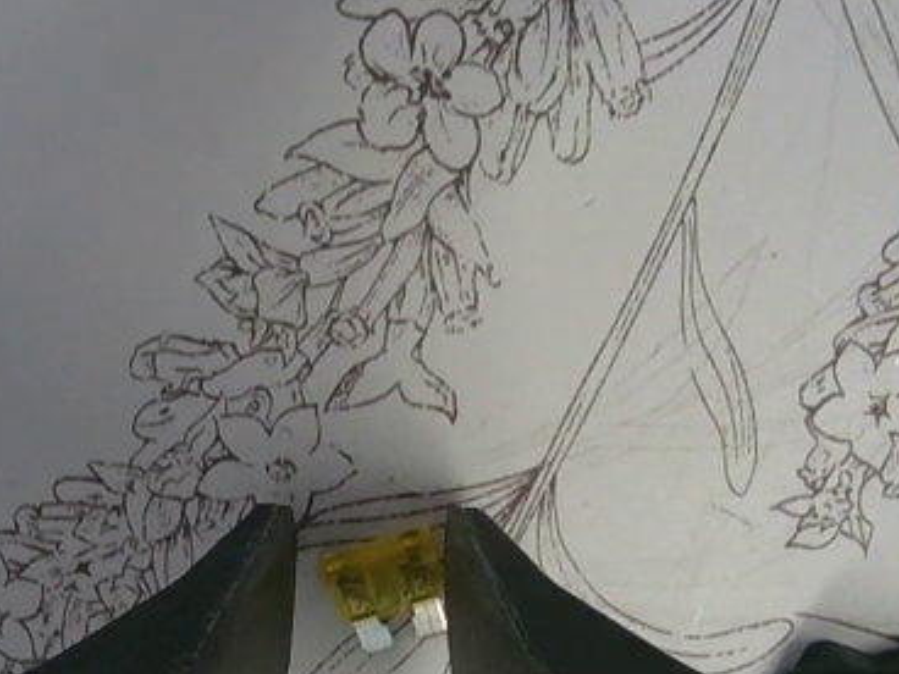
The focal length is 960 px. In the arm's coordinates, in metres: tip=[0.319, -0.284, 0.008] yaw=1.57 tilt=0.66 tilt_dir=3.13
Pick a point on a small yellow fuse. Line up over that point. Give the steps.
Small yellow fuse: pixel (387, 577)
Spot straight below the gripper: (335, 516)
Gap right in the picture ~ 0.008 m
Gap up in the picture ~ -0.010 m
Picture right, in the arm's axes = (cos(yaw), sin(yaw)) = (cos(1.57), sin(1.57)) = (0.001, 1.000)
Picture up, in the arm's axes = (-sin(yaw), cos(yaw)) = (-1.000, 0.001)
Move = gap right * picture right + gap up * picture up = 0.008 * (0.001, 1.000) + (-0.010) * (-1.000, 0.001) = (0.010, 0.008) m
Goal = tip + move = (0.319, -0.284) + (0.010, 0.008) = (0.329, -0.276) m
Distance to move = sqrt(0.010**2 + 0.008**2) = 0.013 m
Lined up before moving (within 0.02 m)? 0.013 < 0.02, so yes
